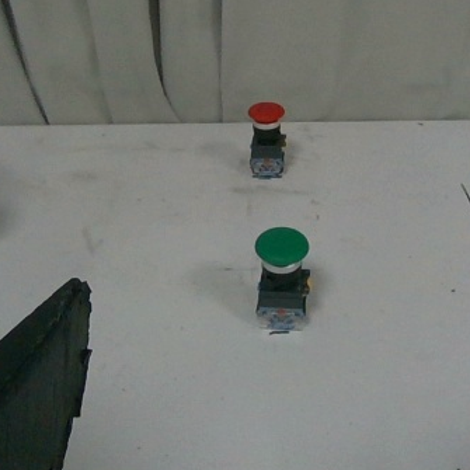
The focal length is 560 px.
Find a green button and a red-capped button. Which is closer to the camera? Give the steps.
Green button: at (282, 247), depth: about 39.1 cm
Red-capped button: at (264, 112), depth: about 58.0 cm
Comparison: 39.1 < 58.0
Answer: green button
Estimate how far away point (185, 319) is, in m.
0.438
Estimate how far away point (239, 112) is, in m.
0.705
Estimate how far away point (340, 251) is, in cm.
50.1
